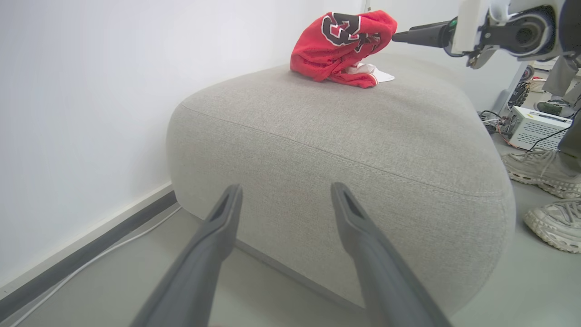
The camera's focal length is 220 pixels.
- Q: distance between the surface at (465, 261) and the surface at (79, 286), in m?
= 0.650
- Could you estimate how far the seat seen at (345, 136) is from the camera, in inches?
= 11.3
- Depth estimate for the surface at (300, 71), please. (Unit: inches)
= 16.8
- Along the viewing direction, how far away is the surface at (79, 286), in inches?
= 16.3
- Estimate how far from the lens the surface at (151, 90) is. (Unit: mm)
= 481
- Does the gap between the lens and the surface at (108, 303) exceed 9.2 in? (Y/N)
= Y.
